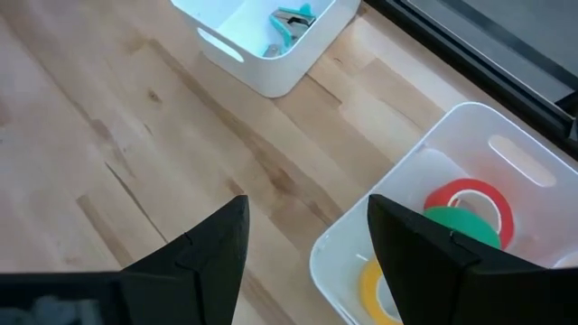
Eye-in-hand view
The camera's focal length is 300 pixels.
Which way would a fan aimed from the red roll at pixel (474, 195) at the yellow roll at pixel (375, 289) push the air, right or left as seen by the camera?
left

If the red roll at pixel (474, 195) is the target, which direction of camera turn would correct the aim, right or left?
right

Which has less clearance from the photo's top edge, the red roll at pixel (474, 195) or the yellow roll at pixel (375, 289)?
the red roll

